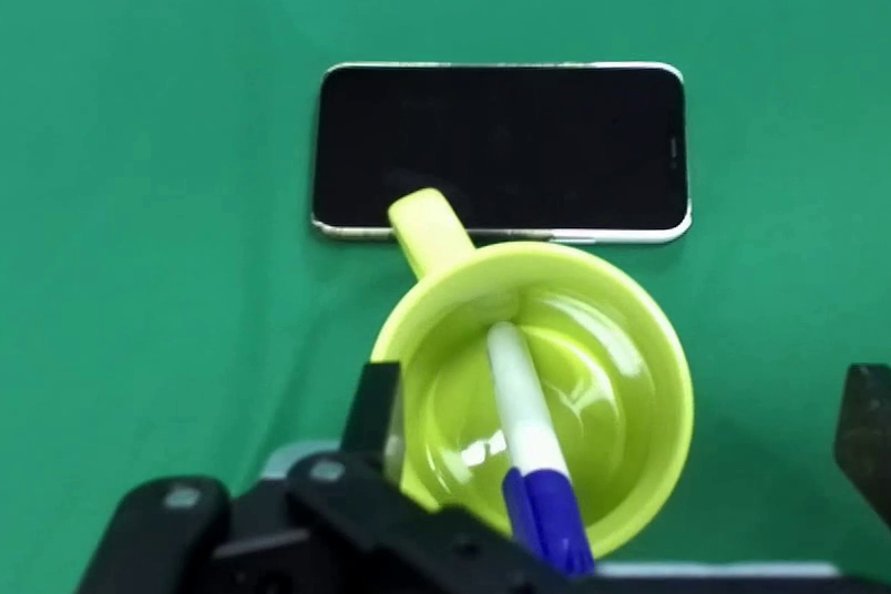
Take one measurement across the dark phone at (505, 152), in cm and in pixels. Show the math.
True size ≈ 14.7 cm
Endpoints: (314, 152), (686, 152)
Size in pixels = 686 - 314 = 372 px
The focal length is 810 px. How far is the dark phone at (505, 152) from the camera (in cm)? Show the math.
Depth = focal length · true size / size in pixels = 810 · 14.7 / 372 = 32.0 cm
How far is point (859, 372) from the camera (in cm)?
15.4
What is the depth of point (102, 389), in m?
0.310
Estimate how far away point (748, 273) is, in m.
0.311
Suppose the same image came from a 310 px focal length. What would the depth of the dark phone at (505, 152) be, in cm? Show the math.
Depth = focal length · true size / size in pixels = 310 · 14.7 / 372 = 12.2 cm
